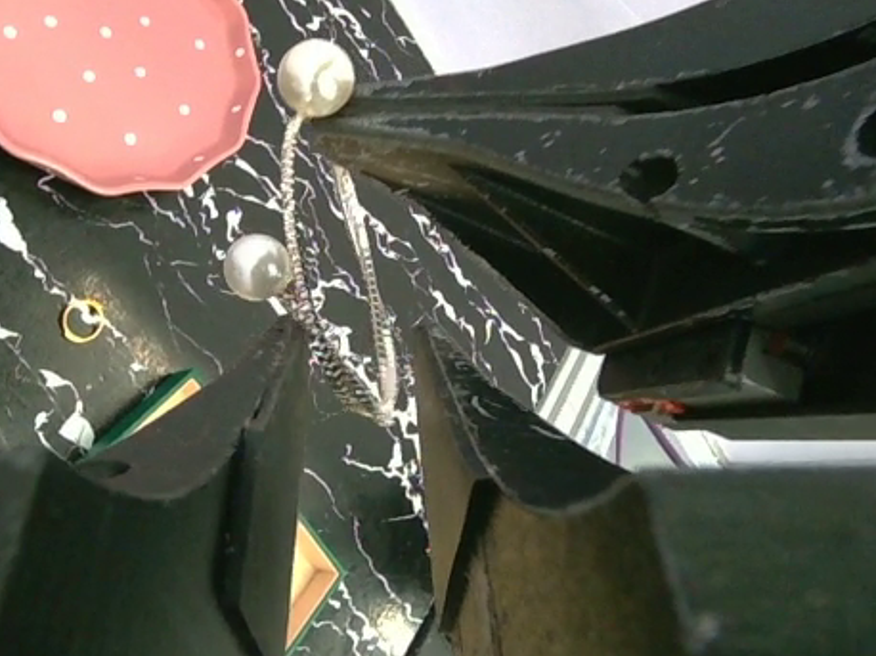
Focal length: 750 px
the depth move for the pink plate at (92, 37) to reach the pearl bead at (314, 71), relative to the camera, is closer
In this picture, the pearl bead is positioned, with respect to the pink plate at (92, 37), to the right.
